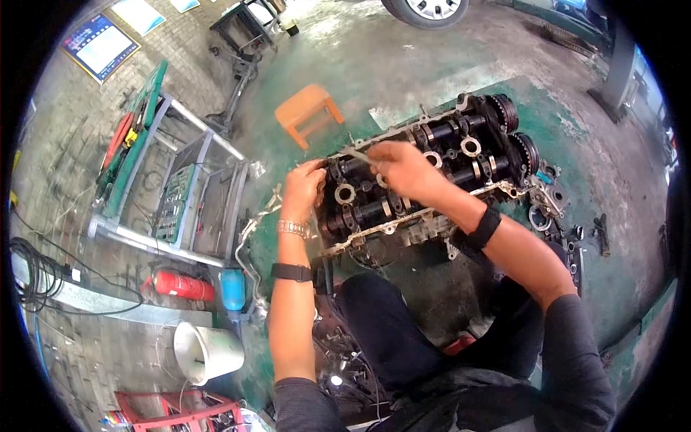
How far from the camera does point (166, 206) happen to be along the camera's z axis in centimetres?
85.7

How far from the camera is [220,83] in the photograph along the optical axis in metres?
1.818

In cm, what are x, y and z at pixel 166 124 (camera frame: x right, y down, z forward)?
(-142.9, -76.7, 120.1)

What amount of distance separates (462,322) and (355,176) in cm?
67.1

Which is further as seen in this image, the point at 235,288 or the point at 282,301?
the point at 235,288

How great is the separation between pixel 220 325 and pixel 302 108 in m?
1.240

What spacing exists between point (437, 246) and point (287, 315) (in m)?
0.679

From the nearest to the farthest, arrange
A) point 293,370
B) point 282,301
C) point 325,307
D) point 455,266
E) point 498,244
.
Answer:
point 498,244, point 293,370, point 282,301, point 455,266, point 325,307

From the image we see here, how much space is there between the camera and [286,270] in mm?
327

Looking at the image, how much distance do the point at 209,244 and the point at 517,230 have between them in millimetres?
1368

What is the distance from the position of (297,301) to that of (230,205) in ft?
3.483

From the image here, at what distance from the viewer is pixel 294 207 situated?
0.352 m

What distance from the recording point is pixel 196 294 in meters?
0.941

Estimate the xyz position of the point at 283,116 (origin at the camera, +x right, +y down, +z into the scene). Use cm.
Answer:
(-34.4, -57.1, 108.5)

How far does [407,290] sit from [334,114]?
3.217 ft

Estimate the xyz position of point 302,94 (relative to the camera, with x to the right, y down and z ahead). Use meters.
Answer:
(-0.259, -0.742, 1.127)

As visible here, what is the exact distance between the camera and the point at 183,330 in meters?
0.703

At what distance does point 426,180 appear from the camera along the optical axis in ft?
0.810

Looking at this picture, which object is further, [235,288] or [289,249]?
[235,288]

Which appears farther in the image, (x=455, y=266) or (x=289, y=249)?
(x=455, y=266)

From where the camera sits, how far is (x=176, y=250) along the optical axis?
2.483 ft

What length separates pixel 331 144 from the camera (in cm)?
118.9

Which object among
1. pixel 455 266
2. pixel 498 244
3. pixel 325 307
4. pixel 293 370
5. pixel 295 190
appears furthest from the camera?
pixel 325 307
